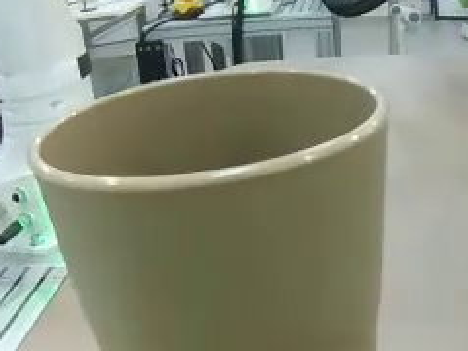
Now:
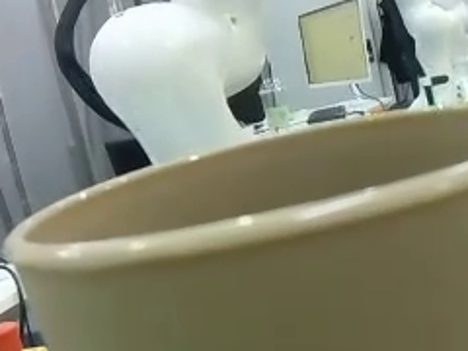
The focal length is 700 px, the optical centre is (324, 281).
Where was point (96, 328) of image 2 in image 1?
[121, 221]
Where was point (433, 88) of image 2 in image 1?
out of view
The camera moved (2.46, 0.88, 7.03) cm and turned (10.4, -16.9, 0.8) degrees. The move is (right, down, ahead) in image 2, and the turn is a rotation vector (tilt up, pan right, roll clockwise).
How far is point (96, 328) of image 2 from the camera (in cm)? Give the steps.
In image 1: (121, 221)
Lens distortion: too large to triangulate
Depth ≈ 7.1 cm
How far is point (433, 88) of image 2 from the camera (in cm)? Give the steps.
In image 1: out of view, so can't triangulate
Depth ≈ 230.6 cm
